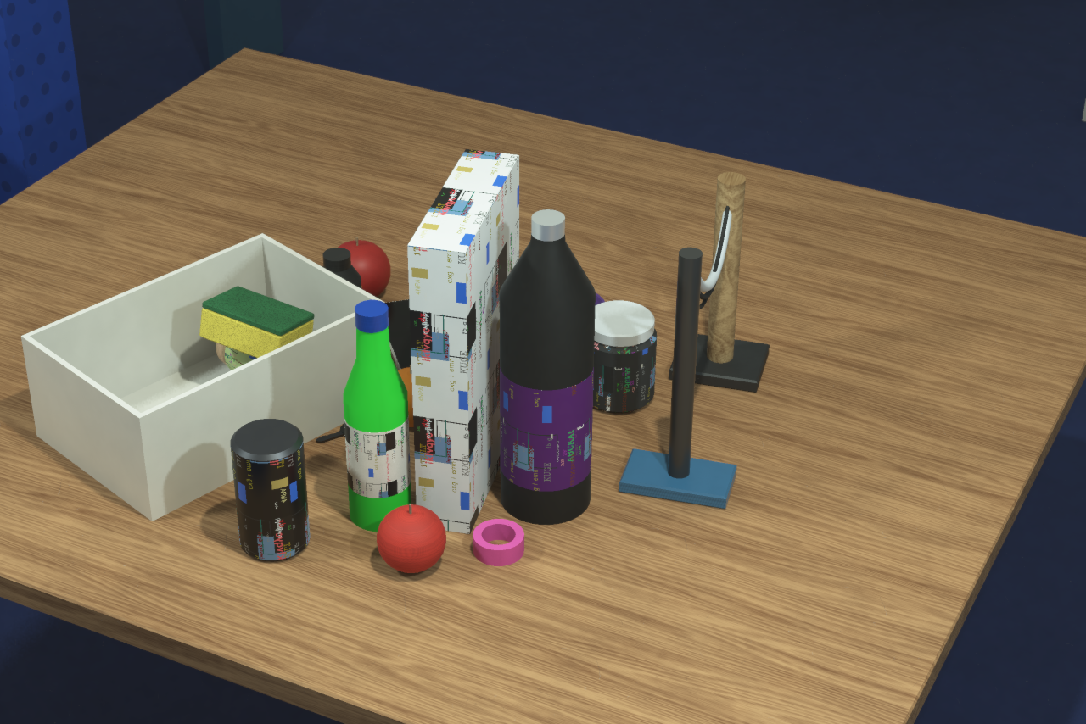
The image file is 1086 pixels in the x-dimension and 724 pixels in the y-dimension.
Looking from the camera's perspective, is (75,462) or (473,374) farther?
(75,462)

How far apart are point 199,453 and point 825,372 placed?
2.215 ft

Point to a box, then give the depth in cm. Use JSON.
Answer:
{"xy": [461, 333], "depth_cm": 176.6}

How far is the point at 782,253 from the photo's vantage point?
2346 mm

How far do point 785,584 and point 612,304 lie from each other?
38.2 centimetres

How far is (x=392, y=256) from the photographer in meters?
2.33

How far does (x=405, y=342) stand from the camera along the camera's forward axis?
2158 millimetres

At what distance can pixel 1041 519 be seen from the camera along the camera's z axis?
292.2 centimetres

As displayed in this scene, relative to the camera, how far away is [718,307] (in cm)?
208.0

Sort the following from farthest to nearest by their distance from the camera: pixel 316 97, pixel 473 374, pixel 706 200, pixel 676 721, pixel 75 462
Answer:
pixel 316 97 → pixel 706 200 → pixel 75 462 → pixel 473 374 → pixel 676 721

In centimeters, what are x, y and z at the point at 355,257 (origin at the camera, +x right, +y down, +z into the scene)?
(-20.9, -11.7, 220.7)

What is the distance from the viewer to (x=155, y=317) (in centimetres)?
206.3

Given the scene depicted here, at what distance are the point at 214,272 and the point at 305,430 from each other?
21.6cm

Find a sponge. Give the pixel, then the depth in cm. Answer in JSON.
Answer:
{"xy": [252, 321], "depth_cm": 199.8}

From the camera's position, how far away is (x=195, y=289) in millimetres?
2087

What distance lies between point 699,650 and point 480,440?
296mm

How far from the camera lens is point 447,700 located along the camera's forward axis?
1692 millimetres

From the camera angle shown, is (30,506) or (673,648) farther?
(30,506)

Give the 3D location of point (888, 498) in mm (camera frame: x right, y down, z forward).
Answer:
(338, 133, 1941)
